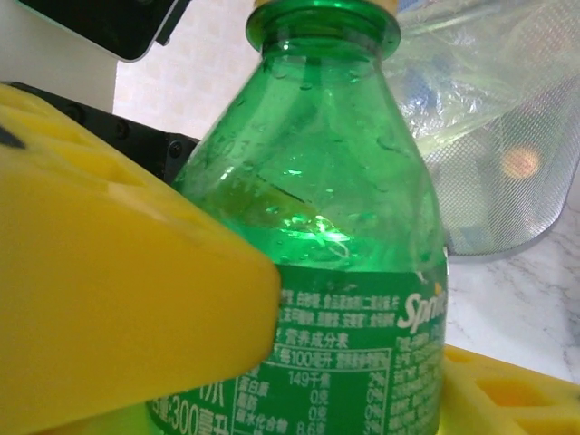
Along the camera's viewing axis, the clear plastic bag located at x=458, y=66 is 0.221 m out.
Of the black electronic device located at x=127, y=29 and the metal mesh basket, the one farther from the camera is the metal mesh basket.
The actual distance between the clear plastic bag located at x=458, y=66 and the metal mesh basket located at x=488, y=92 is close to 0.031 m.
